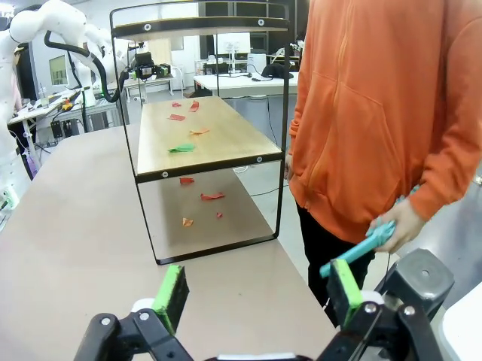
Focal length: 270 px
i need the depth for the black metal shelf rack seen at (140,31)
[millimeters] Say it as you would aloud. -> Two hundred forty-five millimetres
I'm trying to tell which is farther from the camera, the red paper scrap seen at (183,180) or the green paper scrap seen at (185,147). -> The red paper scrap
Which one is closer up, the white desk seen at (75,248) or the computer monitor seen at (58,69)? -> The white desk
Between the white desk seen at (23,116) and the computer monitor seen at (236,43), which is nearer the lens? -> The white desk
